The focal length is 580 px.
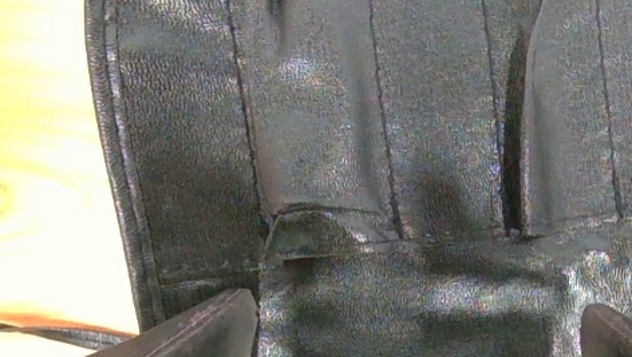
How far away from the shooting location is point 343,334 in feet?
0.50

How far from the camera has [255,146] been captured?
5.93 inches

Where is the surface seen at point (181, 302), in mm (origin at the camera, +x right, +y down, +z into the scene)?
(-33, 32, 152)

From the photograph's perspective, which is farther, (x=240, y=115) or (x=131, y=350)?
(x=240, y=115)

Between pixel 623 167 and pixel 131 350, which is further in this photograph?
pixel 623 167

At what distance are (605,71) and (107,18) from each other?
0.417ft

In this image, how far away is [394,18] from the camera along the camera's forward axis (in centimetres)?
14.9

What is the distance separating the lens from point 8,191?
15.7 cm

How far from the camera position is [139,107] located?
0.15 m

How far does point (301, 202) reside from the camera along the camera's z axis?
150 millimetres

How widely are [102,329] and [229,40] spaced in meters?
0.08

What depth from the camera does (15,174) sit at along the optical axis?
0.514ft

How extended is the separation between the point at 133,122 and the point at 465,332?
100 millimetres

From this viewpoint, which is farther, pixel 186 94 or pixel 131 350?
pixel 186 94

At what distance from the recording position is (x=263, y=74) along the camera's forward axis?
15.0cm

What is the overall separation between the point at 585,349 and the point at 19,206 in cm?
14.5

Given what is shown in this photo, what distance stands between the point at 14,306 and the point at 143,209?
42 mm

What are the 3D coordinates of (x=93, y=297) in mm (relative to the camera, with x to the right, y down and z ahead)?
(-56, 31, 157)

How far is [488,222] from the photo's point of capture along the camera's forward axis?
0.493 ft

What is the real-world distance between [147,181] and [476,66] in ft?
0.29

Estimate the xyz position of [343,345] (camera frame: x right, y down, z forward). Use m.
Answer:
(0.007, 0.045, 0.152)
